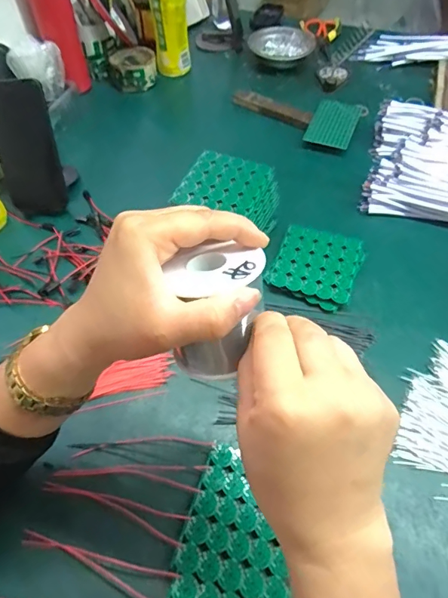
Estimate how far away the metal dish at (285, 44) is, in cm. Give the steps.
Edge pixels: (247, 45), (316, 45)
True size ≈ 14.2 cm
Apparent size = 316 − 247 = 69 px
Focal length ≈ 430 px
Distance = focal length × true size / apparent size = 430 × 14.2 / 69 = 88.5 cm
